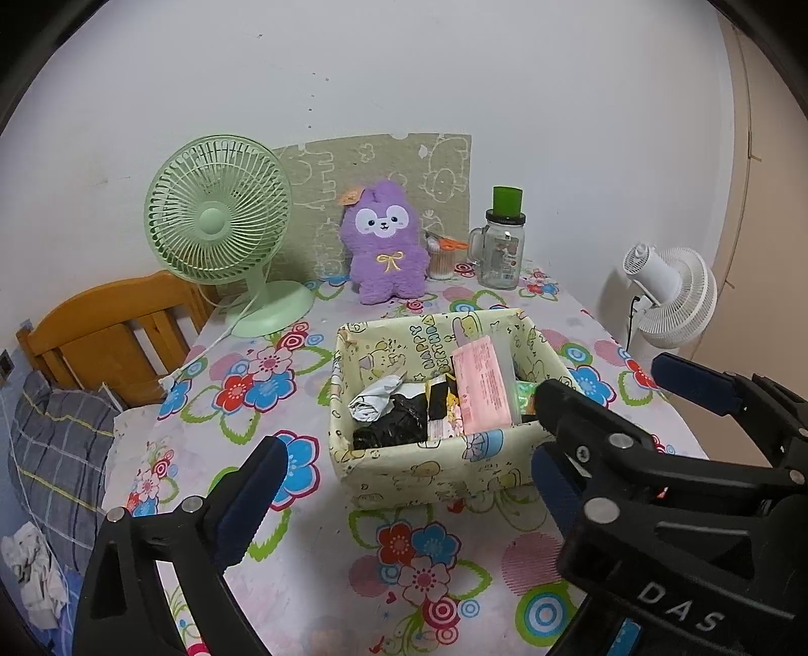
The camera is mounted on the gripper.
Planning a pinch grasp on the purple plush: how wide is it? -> Around 11.7 cm
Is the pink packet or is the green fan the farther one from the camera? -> The green fan
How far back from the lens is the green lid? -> Around 45.3 cm
